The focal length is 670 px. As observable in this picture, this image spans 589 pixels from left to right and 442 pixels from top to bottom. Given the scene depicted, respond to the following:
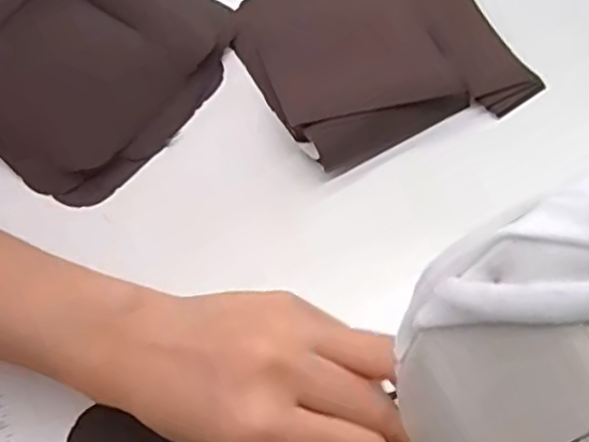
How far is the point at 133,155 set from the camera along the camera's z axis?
36.6 centimetres

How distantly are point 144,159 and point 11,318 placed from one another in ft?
0.433

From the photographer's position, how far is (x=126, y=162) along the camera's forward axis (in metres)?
0.364

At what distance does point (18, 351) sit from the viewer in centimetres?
26.8

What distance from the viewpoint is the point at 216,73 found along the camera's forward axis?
393 mm

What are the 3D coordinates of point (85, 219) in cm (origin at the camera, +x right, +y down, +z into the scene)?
(-11.3, -0.1, 35.3)

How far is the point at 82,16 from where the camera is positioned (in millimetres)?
384

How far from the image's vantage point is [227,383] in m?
0.224

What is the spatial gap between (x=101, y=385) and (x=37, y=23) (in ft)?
0.712

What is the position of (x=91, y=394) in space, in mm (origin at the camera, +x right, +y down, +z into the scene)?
(-84, 71, 266)

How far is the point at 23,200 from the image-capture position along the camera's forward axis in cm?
35.6

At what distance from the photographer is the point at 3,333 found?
26.3 centimetres

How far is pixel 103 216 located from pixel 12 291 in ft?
0.311

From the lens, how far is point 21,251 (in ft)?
0.930

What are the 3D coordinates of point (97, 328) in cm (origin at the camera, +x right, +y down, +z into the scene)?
(-7.8, 4.2, 25.7)
